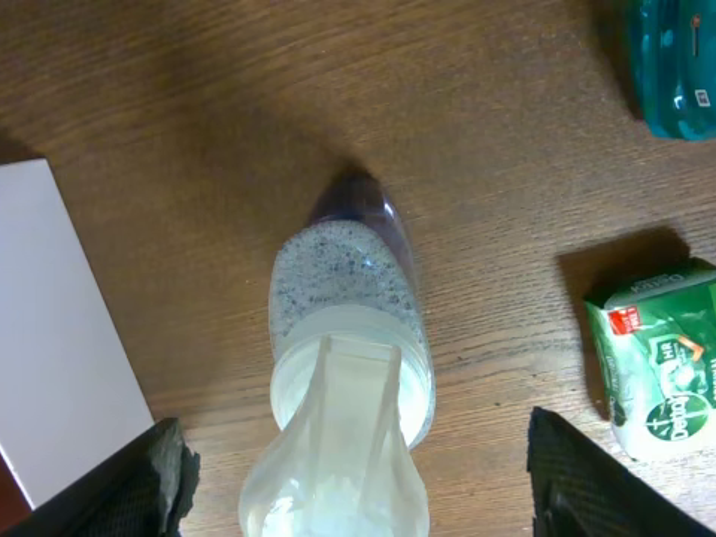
Query: The point at (254, 169) or the point at (434, 452): which one is farther away from the camera?
Result: The point at (434, 452) is deeper.
Query: Looking at this photo, is the point at (476, 33) or the point at (117, 228) farther from where the picture was taken?
Result: The point at (117, 228) is the farther one.
Query: Estimate the camera's range to the point at (266, 133).
Result: Approximately 22.4 centimeters.
